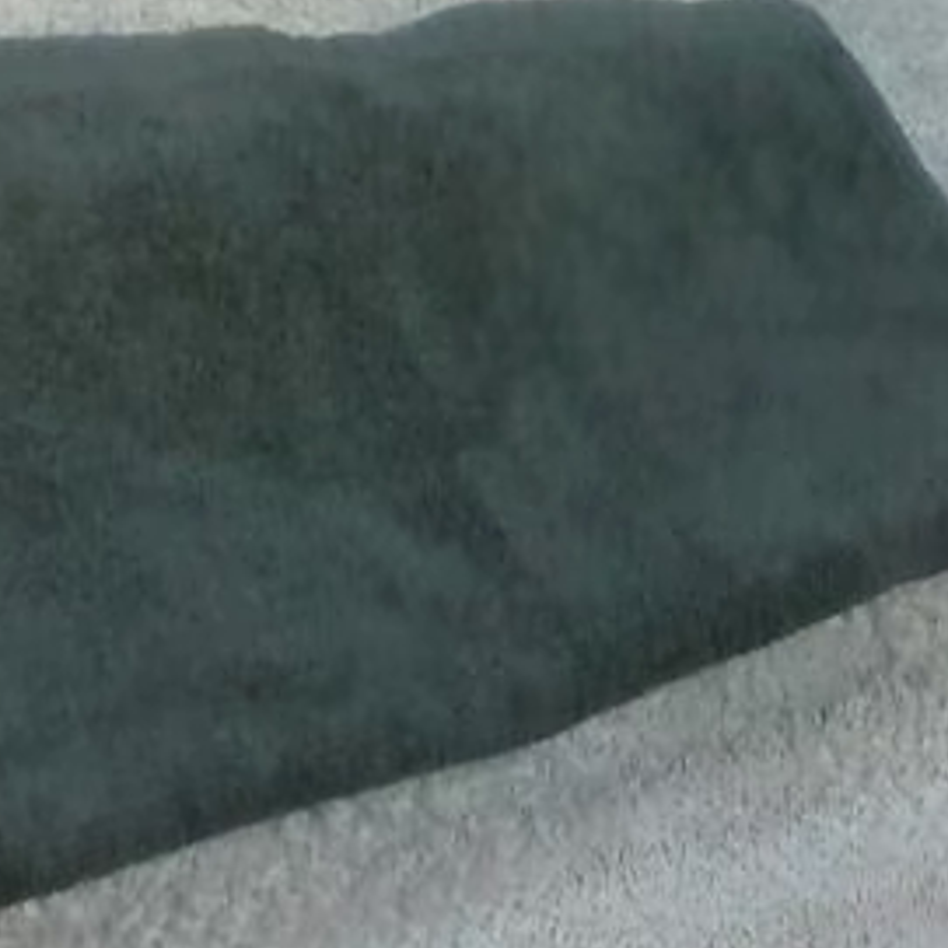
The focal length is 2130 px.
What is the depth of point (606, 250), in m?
0.44
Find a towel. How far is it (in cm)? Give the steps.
Position in the image: (253, 425)
Endpoints: (227, 31), (454, 759)
Size in the image = √((454 − 227)² + (759 − 31)²) = 763 px
Physical size ≈ 14.9 cm
Distance = focal length × physical size / size in the image = 2130 × 14.9 / 763 = 41.6 cm
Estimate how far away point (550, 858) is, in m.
0.38
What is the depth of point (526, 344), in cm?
41.8
